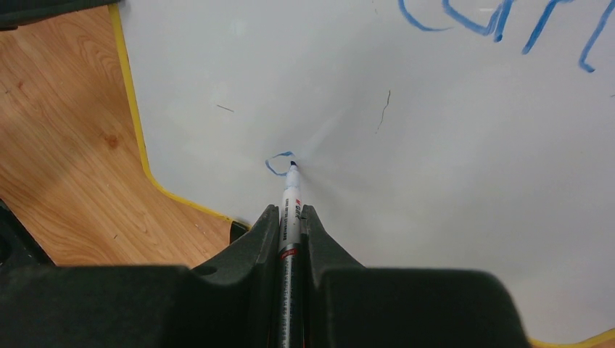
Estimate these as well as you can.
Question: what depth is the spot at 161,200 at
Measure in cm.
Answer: 29.6

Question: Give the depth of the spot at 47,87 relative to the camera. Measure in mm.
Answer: 330

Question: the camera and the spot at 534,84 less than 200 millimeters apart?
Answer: Yes

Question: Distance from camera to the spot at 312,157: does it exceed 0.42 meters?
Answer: No

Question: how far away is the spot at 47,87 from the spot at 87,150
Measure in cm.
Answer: 9.1

